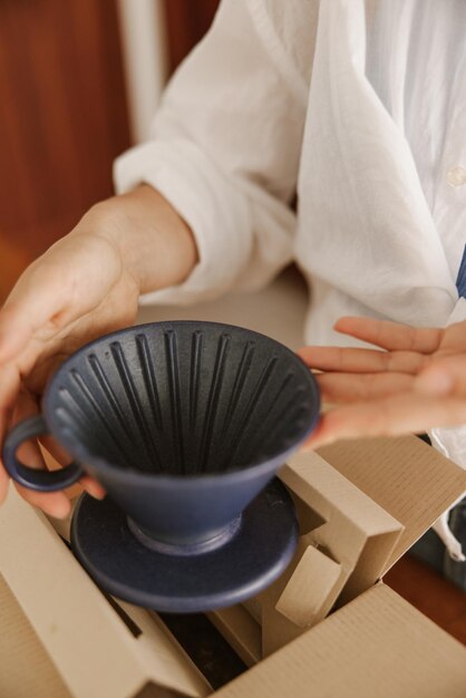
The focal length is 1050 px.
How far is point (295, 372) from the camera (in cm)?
45.9
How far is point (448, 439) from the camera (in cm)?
55.1
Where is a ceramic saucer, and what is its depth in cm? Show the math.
Location: (190, 570)
Edge pixels: (80, 561), (292, 552)
Size in pixels = sqrt((292 - 80)**2 + (561 - 552)**2) = 212 px
Actual size ~ 9.2 cm
Distance from the camera = focal length * actual size / size in pixels = 1050 * 9.2 / 212 = 45.6 cm
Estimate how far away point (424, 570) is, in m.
0.56
